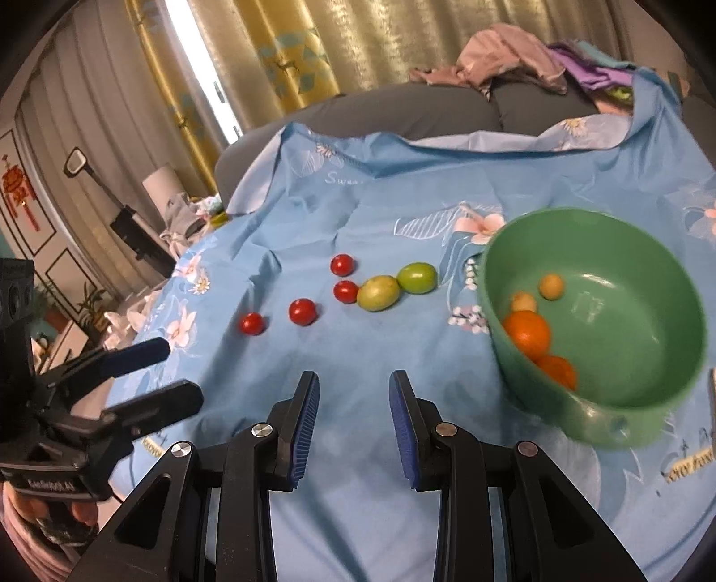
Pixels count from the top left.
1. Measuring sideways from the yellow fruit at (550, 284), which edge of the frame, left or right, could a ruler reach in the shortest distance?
Right.
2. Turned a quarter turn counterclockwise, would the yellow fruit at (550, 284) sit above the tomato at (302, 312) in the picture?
Yes.
